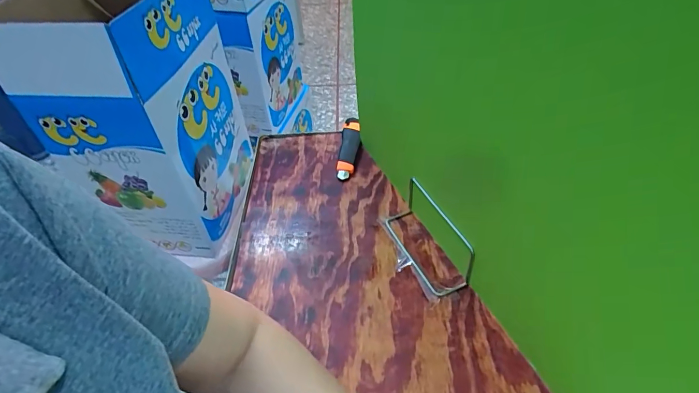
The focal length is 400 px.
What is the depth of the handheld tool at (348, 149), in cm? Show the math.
Opposite edges: (354, 117), (344, 180)
Actual size across the line of sight ≈ 11.7 cm
Size in the image = √((354 − 344)² + (180 − 117)²) = 64 px
Depth = focal length × actual size / size in the image = 400 × 11.7 / 64 = 73.1 cm
